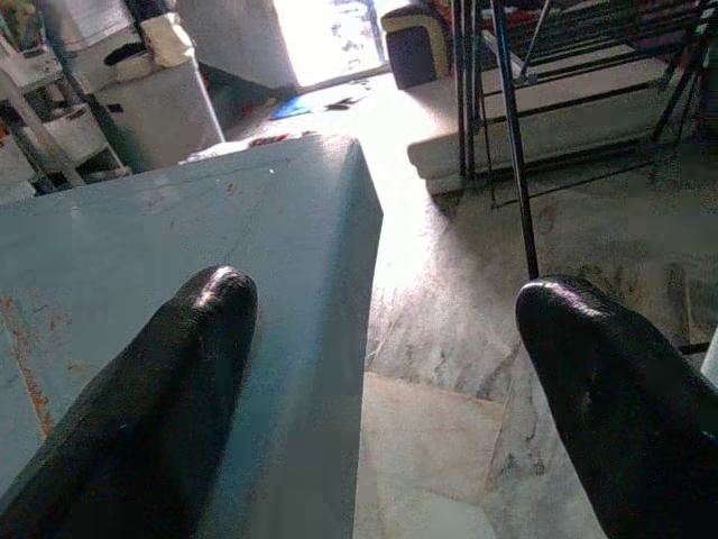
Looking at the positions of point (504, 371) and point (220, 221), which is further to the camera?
point (504, 371)

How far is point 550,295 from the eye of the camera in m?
0.091

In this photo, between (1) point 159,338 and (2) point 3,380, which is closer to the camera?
(1) point 159,338

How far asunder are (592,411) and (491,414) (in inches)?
33.51

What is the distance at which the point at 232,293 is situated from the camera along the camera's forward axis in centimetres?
8.8

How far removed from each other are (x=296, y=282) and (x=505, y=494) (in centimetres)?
75.9

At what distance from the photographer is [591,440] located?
7.4 centimetres

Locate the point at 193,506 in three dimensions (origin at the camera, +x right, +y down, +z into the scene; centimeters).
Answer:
(-2.5, 3.5, 6.6)

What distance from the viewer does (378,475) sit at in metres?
0.820

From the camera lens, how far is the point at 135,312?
0.143 m

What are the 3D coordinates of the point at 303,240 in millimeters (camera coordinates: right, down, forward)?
(-20, -10, 156)

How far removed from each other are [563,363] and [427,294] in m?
1.080

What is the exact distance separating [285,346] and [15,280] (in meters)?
0.152

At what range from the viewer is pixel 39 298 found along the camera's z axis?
169 millimetres

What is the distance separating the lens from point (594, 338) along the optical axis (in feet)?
0.242

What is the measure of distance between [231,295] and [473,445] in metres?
0.832

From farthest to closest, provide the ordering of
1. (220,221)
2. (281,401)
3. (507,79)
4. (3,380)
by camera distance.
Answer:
(507,79) > (220,221) > (3,380) > (281,401)

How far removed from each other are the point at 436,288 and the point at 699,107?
97.8 centimetres

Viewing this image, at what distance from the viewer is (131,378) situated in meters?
0.062

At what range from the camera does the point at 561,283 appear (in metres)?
0.093

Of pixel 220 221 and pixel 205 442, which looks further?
pixel 220 221

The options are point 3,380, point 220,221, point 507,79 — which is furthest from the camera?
point 507,79

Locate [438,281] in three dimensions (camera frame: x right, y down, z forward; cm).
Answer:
(19.5, 3.1, 118.5)
